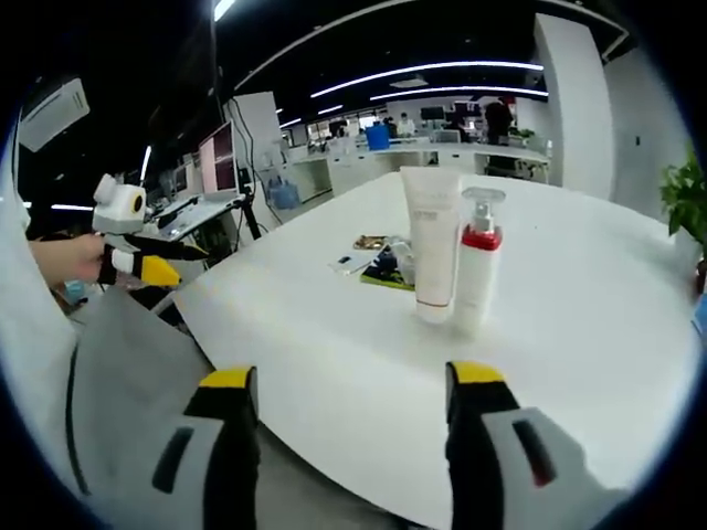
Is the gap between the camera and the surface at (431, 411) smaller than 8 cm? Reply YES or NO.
NO
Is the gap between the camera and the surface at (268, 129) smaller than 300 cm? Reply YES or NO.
NO
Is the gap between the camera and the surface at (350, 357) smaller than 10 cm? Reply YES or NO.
NO
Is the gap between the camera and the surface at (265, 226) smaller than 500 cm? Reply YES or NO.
YES
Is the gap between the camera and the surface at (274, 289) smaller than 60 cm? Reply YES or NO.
YES
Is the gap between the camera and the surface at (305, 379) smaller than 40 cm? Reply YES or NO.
YES
